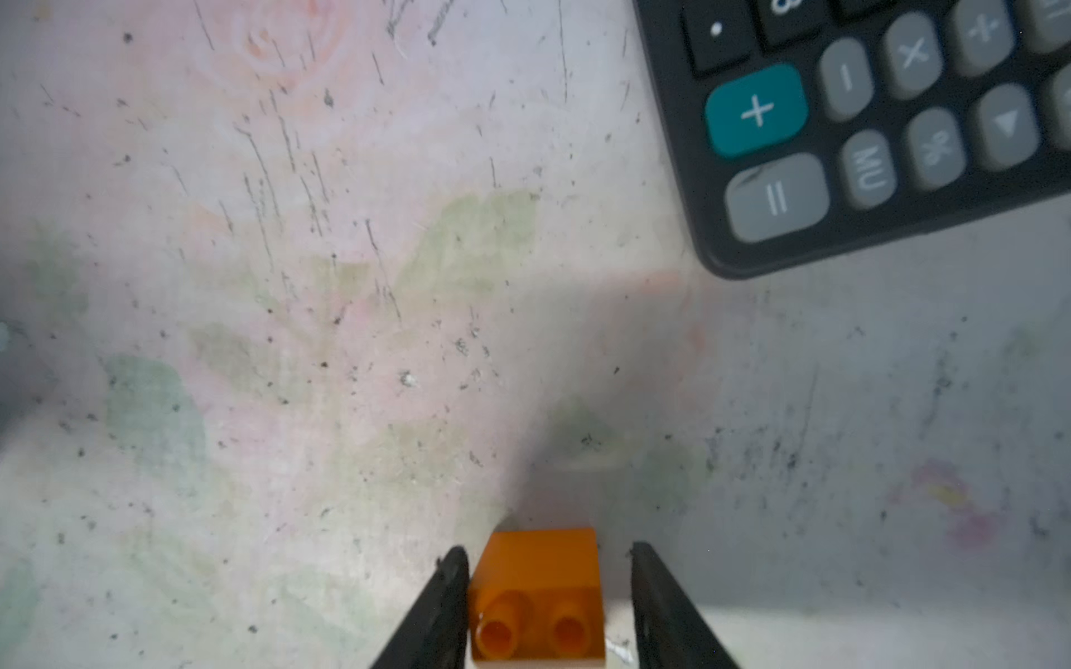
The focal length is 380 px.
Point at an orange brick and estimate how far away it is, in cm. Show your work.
Pixel: (533, 586)
Edge pixels: (468, 598), (601, 593)
Size in the image = sqrt((601 - 468)**2 + (598 - 593)**2) = 133 px
Real size ~ 3.0 cm
Depth = focal length * real size / size in the image = 380 * 3.0 / 133 = 8.6 cm
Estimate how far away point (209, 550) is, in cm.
12.5
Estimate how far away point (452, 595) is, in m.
0.08
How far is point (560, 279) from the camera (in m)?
0.12
